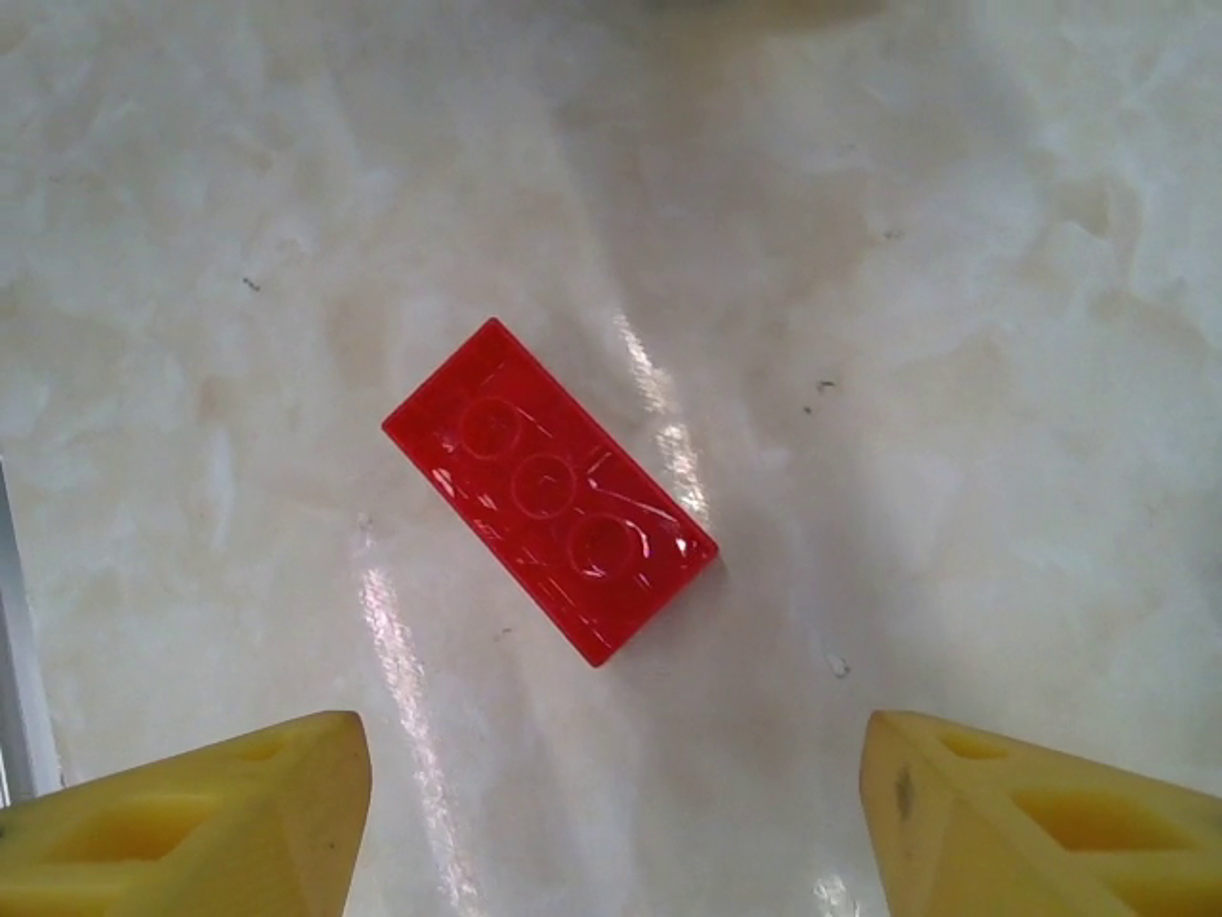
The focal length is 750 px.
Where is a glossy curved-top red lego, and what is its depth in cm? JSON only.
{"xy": [548, 491], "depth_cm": 14.3}
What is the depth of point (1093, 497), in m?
0.15
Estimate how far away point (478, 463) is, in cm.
14.6
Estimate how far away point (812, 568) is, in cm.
15.5
